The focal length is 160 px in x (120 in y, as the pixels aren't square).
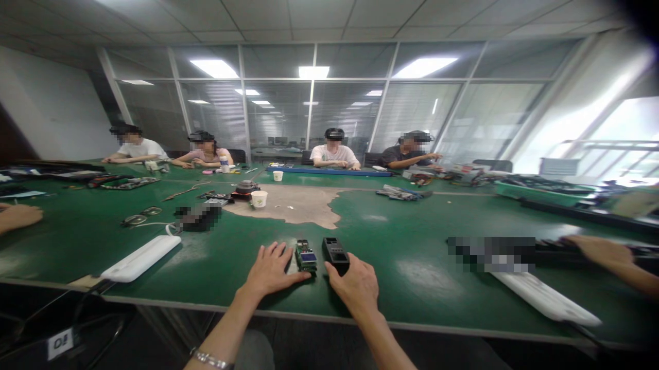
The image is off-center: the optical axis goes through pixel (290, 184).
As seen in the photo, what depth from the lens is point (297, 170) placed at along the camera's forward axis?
1471 mm

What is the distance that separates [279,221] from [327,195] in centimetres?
42.8

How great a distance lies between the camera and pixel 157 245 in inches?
16.80

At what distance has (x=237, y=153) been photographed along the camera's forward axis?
201.4 cm

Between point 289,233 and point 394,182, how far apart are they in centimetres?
121.0

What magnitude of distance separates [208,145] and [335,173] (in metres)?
1.536

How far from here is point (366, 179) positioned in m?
1.388

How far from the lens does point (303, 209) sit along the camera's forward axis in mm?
742

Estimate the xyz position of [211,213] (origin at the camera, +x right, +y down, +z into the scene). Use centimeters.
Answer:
(-33.3, 15.9, 66.9)

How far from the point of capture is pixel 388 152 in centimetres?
199.4

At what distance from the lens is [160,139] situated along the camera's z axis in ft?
10.890

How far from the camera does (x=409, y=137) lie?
207.2 centimetres

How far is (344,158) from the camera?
195.8 centimetres

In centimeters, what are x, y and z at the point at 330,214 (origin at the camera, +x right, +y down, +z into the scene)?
(17.2, 17.5, 69.7)

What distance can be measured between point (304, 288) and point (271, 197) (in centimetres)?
57.0

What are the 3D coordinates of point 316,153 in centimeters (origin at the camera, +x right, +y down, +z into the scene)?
(29.1, -47.0, 184.4)
